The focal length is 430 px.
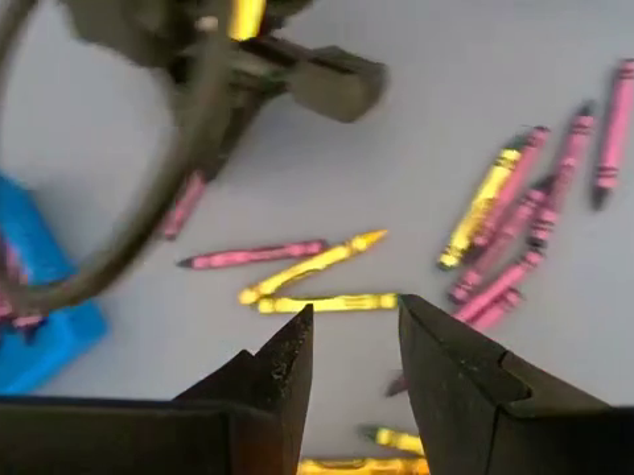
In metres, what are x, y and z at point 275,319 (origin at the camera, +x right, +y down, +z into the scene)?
(-0.025, 0.050, 0.256)

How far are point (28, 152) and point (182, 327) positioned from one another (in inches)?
6.75

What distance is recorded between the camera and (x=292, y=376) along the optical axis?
0.067m

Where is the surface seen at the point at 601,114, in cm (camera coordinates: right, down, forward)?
(16.6, -7.2, 25.2)

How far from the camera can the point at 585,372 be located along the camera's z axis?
231mm

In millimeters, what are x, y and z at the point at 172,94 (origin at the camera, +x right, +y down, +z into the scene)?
(-83, -82, 243)

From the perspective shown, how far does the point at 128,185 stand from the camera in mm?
282

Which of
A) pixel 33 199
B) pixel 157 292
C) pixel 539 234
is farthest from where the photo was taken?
pixel 33 199

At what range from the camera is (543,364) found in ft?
0.768

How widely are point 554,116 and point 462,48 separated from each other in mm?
69

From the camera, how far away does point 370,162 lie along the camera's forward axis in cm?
26.4

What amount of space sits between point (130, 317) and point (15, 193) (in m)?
0.109

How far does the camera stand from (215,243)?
26.8 centimetres

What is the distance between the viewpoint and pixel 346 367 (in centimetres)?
24.6

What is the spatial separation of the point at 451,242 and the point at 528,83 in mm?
110

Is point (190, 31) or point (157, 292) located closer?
point (190, 31)

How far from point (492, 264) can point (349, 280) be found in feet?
0.267

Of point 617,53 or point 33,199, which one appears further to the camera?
point 33,199

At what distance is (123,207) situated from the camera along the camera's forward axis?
280mm

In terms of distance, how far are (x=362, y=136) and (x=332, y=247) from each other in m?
0.072

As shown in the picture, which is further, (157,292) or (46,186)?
(46,186)

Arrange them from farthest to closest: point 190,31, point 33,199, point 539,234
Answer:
1. point 33,199
2. point 539,234
3. point 190,31

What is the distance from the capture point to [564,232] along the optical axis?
0.800 feet
